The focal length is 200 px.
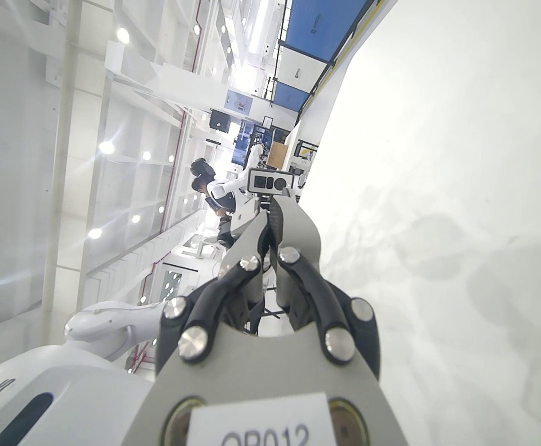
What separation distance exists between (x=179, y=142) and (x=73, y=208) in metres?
3.273

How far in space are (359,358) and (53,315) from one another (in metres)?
6.459

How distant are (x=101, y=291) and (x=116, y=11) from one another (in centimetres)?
584.3

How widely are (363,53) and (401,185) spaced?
39.2 cm

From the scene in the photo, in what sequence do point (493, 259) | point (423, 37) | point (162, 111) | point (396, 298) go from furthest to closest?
point (162, 111) → point (423, 37) → point (396, 298) → point (493, 259)

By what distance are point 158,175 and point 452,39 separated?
21.654 ft

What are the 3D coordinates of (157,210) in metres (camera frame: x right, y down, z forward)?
(-3.765, -0.070, 6.116)

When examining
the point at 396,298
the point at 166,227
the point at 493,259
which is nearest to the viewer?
the point at 493,259

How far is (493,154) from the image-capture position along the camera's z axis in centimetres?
14.9

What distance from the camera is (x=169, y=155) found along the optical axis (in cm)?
592.7

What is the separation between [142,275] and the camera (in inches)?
208.85

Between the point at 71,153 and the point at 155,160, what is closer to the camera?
the point at 71,153

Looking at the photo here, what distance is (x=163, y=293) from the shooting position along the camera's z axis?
19.540ft

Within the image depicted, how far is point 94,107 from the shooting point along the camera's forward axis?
11.478 ft

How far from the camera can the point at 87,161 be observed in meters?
3.605

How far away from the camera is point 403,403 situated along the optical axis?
156 millimetres

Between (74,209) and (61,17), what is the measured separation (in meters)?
3.218

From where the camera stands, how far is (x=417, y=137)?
227mm

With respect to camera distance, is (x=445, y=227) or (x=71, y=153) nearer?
(x=445, y=227)

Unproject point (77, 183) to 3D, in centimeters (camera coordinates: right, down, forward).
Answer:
(-381.1, -57.1, 361.7)

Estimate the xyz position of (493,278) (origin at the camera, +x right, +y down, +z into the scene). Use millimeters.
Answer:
(146, 44, 127)

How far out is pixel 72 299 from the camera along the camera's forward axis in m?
3.943

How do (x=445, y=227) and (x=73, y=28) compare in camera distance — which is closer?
(x=445, y=227)
